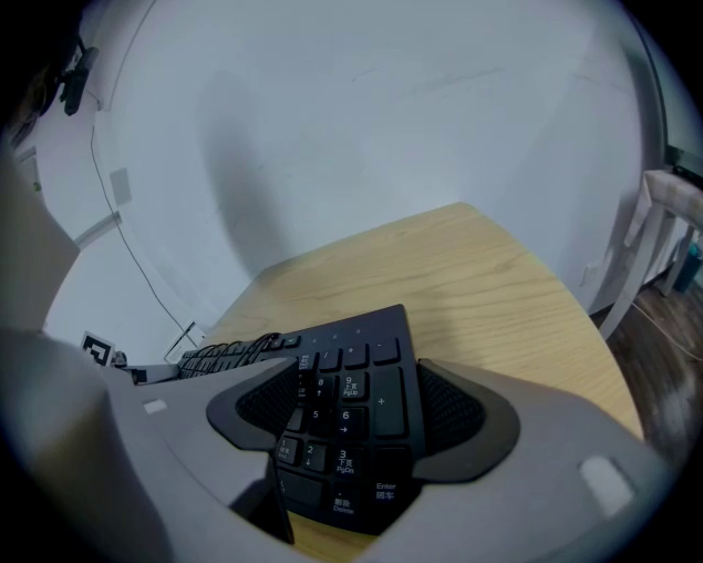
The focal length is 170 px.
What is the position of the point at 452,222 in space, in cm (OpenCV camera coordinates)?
(16.4, -9.6, 23.9)

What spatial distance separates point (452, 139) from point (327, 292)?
0.341 m

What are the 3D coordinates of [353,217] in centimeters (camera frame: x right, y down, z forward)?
(0.5, -13.8, 34.9)

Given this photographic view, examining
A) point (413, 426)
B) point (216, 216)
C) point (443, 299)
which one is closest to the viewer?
point (413, 426)

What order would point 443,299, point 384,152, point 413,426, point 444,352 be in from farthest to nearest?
point 384,152 > point 443,299 > point 444,352 > point 413,426

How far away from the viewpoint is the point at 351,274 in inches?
9.92

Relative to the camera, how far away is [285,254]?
1.447ft

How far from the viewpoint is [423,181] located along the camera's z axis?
0.274m

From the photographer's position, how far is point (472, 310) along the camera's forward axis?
12.1 cm

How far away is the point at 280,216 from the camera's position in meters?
0.370

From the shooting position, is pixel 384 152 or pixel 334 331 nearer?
pixel 334 331

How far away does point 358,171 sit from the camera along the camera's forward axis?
11.20 inches

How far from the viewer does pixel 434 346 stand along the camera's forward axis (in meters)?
0.116

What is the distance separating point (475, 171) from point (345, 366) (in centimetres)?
37.7

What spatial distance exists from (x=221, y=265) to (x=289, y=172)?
16.65 inches

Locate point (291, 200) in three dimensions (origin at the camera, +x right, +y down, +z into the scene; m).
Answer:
(-0.134, -0.182, 0.341)

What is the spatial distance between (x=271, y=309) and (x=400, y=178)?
0.339 meters

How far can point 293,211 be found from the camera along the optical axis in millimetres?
357

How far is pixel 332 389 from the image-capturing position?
0.096 metres

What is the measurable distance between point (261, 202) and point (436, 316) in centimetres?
42.4

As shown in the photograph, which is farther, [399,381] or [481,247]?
[481,247]
